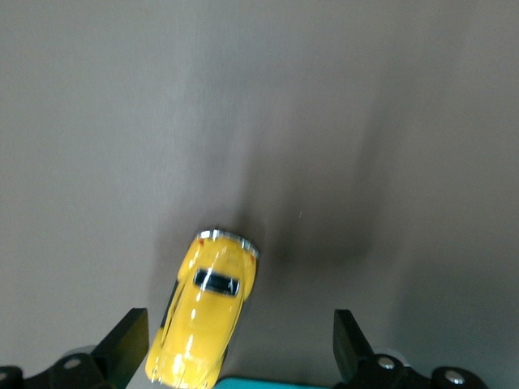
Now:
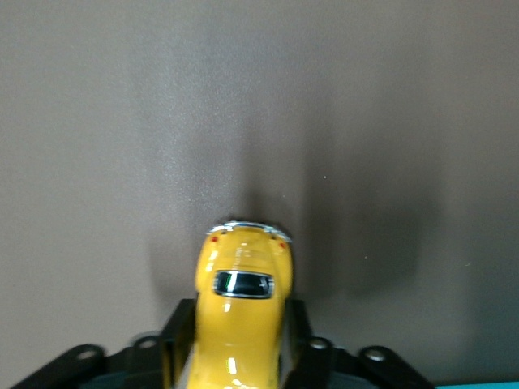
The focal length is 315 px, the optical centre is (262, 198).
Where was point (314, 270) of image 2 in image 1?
[271, 282]
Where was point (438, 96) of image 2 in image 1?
[394, 178]
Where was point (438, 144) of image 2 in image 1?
[385, 212]
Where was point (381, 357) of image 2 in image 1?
on the gripper
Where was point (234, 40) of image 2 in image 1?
[258, 96]
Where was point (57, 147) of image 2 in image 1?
[96, 137]
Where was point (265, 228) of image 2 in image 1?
[242, 244]
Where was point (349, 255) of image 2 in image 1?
[301, 278]
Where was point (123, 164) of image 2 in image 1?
[146, 165]
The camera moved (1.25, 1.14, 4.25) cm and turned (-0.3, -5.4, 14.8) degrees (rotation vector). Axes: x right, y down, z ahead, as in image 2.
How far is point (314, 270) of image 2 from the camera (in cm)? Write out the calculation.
Match in image 1: (271, 282)
Lens distortion: small
Without the rotation = (271, 282) rotated by (0.3, 5.4, -14.8) degrees = (322, 272)
Disparity in x = 322 - 314 = 8 px, too small to triangulate
Depth ≈ 16.2 cm
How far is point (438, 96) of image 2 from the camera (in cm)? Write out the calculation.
Match in image 1: (394, 178)
Lens distortion: small
Without the rotation = (394, 178) rotated by (0.3, 5.4, -14.8) degrees = (420, 137)
Disparity in y = 137 - 96 = 41 px
Pixels from centre = 137 - 198 = -61 px
Depth = (focal length · move down - pixels from centre · move ahead) / disparity = (315 · 1.14 - (-61) · 4.25) / 41 = (359.1 - (-259.25)) / 41 = 618.35 / 41 = 15.1 cm
